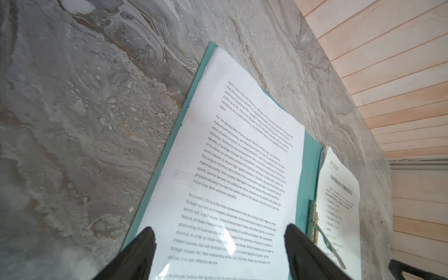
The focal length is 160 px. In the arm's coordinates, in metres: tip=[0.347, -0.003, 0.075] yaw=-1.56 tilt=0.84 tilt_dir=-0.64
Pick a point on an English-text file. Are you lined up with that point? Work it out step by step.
English-text file: at (242, 157)
Going straight down, the gripper lands at: (180, 213)
Error right in the image ≈ 0.077 m
Error up in the image ≈ 0.050 m
Image right, in the arm's axes = (cos(yaw), sin(yaw)) = (cos(-1.56), sin(-1.56)) = (0.011, -1.000)
Image up, in the arm's axes = (-sin(yaw), cos(yaw)) = (1.000, 0.011)
Move = error right · image right + error up · image up = 0.077 · (0.011, -1.000) + 0.050 · (1.000, 0.011) = (0.051, -0.076) m
Goal = tip + move = (0.347, -0.003) + (0.051, -0.076) = (0.398, -0.079) m
Distance to move = √(0.051² + (-0.076)²) = 0.092 m
Lined up (within 0.02 m)? 0.092 ≥ 0.02, so no
